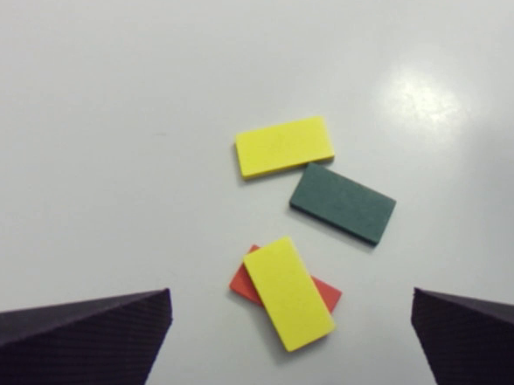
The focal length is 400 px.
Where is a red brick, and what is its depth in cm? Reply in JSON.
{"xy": [242, 284], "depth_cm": 15.9}
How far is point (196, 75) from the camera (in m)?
0.197
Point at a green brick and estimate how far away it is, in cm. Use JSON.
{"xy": [342, 202], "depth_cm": 16.8}
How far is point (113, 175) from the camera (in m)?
0.182
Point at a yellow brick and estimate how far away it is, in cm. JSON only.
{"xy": [288, 294], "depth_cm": 15.2}
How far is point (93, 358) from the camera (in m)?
0.068
